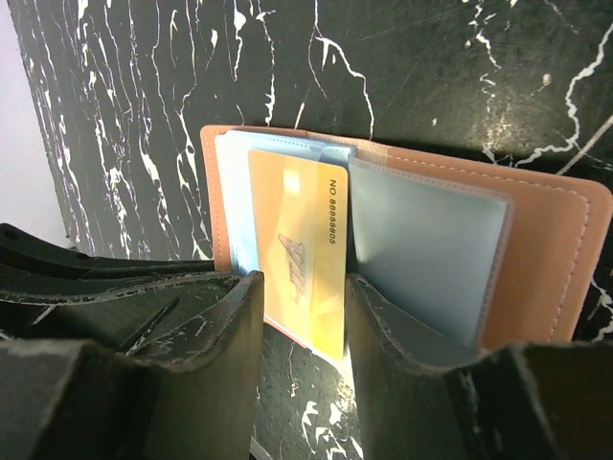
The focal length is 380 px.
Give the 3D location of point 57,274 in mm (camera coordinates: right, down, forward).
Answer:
(-118, 19, 173)

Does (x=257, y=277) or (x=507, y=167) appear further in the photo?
(x=257, y=277)

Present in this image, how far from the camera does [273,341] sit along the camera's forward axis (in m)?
0.212

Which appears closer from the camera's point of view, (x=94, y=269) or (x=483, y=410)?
(x=483, y=410)

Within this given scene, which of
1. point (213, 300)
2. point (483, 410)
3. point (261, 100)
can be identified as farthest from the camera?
point (213, 300)

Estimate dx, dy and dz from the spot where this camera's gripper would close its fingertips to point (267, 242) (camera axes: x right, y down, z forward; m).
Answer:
(-0.017, -0.015, 0.015)

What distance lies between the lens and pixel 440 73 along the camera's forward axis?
0.107 meters

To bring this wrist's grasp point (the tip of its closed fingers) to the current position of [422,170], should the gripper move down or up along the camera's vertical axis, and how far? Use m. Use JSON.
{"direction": "up", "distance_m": 0.038}

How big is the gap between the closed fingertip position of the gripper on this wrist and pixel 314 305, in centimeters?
1.3

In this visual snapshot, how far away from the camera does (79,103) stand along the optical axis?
33.4 cm

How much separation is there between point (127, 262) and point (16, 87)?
43.2 cm

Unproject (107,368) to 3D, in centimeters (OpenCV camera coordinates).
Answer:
(-2.1, 1.4, 3.9)

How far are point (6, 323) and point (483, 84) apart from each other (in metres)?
0.189

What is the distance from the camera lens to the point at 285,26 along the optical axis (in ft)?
0.465

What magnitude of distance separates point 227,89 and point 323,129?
0.208 feet

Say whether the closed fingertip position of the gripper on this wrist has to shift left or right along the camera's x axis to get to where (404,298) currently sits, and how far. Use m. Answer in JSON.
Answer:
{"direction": "right", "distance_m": 0.033}

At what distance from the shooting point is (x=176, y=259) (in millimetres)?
277

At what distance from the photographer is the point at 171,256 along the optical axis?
28.1 centimetres

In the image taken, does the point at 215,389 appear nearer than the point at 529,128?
Yes

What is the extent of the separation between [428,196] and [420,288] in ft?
0.098

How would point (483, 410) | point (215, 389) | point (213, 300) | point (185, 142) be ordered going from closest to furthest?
point (483, 410) → point (215, 389) → point (213, 300) → point (185, 142)

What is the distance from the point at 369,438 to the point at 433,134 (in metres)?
0.087

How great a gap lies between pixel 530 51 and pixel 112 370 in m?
0.107

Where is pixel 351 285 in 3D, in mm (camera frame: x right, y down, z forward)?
(14, 17, 129)

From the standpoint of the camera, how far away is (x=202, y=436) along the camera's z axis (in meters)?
0.066

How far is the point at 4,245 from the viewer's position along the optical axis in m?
0.166

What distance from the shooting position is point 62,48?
327 mm
